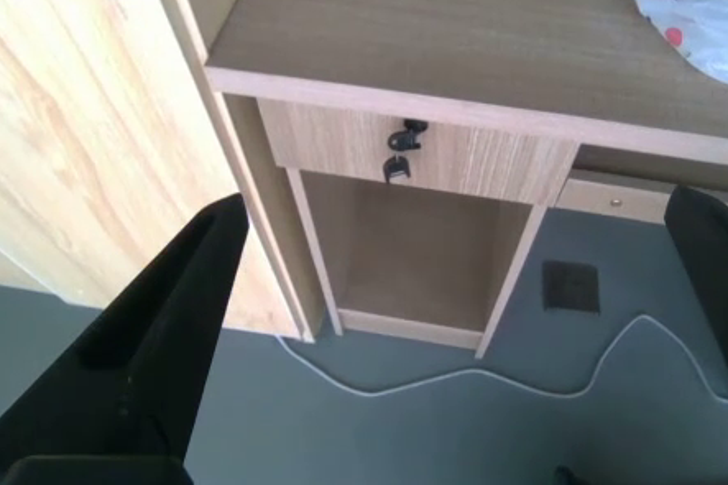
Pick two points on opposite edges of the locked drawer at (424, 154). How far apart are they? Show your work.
True size ≈ 28.0 cm
Endpoints: (269, 132), (565, 174)
Apparent size = √((565 − 269)² + (174 − 132)²) = 299 px
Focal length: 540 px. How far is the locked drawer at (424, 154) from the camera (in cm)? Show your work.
Depth = focal length × true size / apparent size = 540 × 28.0 / 299 = 50.6 cm
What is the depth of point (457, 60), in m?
0.440
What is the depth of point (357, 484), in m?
0.920
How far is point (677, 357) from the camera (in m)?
1.044
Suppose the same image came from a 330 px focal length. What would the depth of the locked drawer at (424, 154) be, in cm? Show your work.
Depth = focal length × true size / apparent size = 330 × 28.0 / 299 = 30.9 cm
